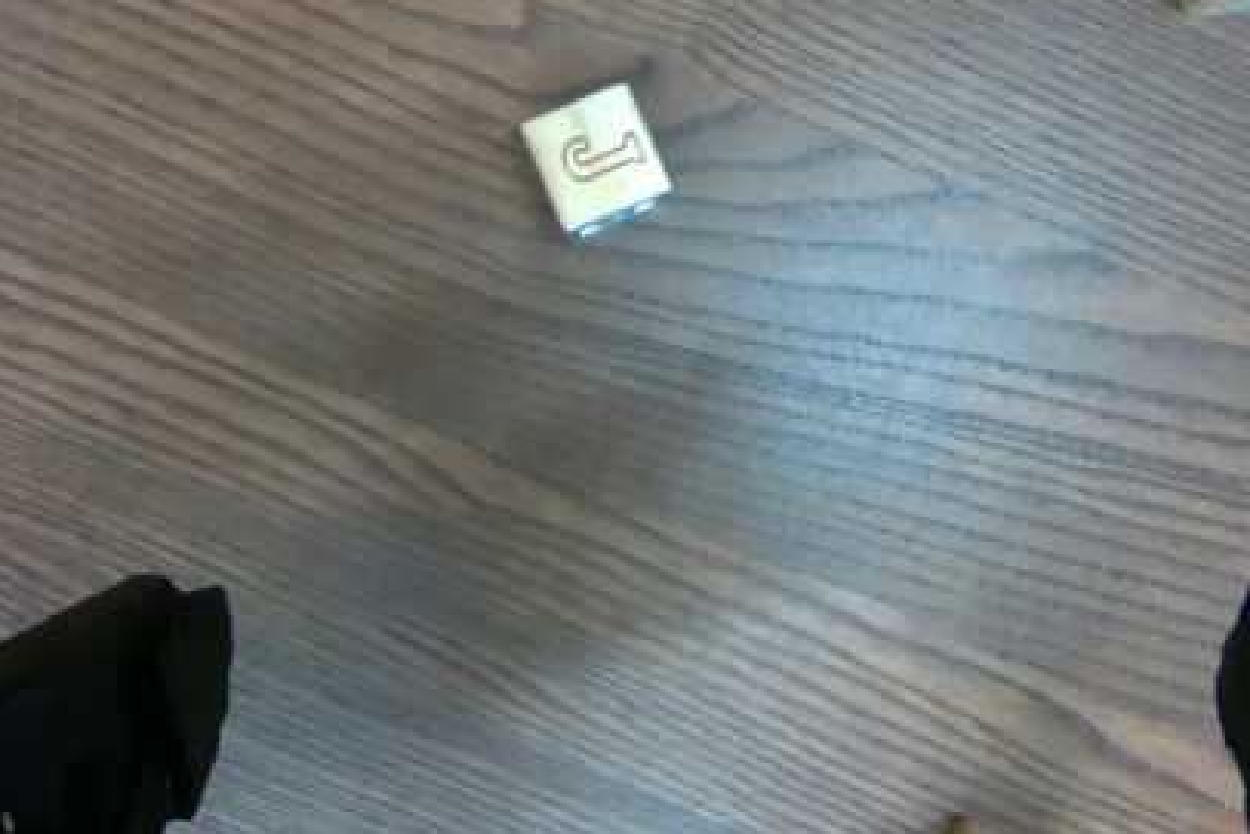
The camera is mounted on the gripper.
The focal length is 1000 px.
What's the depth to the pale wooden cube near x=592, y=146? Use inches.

~10.1 inches

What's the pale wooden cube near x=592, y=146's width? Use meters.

~0.029 meters

